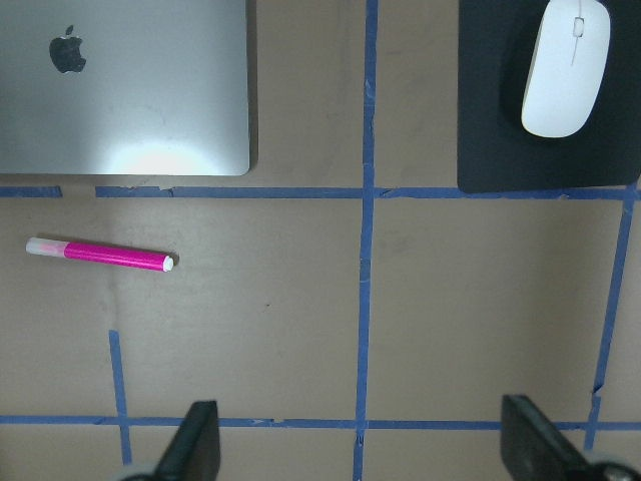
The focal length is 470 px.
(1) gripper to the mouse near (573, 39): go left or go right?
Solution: Right
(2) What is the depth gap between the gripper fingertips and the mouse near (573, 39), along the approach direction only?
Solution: 23.3 centimeters
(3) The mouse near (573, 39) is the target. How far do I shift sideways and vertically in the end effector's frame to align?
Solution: 18.7 centimeters to the right, 19.3 centimeters up
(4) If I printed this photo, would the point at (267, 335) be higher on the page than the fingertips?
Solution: Yes
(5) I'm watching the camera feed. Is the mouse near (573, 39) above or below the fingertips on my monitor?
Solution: Above
